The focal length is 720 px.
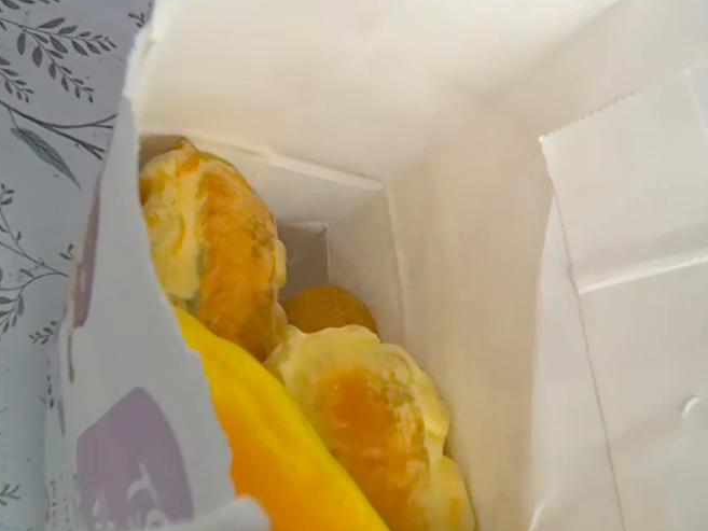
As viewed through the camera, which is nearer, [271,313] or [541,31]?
[541,31]

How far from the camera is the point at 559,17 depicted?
0.624ft

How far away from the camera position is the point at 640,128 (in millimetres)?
185

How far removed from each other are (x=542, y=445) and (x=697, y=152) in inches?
3.37

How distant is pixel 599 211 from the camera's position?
0.195m

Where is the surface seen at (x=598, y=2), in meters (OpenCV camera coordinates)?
(0.063, -0.064, 0.185)

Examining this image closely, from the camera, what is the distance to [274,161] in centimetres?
28.2

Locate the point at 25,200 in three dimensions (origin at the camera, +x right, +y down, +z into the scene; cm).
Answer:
(-15.7, -2.9, 34.8)

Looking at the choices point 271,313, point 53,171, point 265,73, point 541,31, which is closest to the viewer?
point 541,31

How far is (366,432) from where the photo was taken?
22.8 cm

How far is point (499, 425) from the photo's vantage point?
22.2 centimetres

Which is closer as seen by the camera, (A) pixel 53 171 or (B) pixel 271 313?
(B) pixel 271 313

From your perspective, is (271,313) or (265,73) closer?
(265,73)

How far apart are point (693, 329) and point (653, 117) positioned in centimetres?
5.1

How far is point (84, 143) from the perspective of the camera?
0.371 metres

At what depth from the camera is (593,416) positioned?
0.640ft

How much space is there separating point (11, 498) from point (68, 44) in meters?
0.213

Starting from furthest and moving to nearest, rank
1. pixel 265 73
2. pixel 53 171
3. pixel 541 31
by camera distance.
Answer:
pixel 53 171, pixel 265 73, pixel 541 31

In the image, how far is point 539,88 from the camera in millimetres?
209

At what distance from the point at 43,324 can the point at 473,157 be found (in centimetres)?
21.6

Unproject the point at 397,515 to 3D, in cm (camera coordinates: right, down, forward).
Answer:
(1.3, 7.0, 21.8)

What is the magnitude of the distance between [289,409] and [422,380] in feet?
0.255

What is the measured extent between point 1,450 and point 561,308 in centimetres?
24.6
